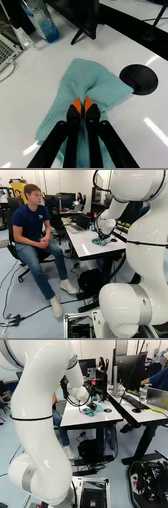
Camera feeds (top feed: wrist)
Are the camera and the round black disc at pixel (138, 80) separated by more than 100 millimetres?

Yes.

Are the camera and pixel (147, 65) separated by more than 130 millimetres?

Yes.

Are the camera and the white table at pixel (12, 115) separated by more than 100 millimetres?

Yes.

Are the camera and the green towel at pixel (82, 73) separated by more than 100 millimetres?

Yes.

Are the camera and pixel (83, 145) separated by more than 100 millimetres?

Yes.

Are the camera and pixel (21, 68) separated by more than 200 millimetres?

Yes.

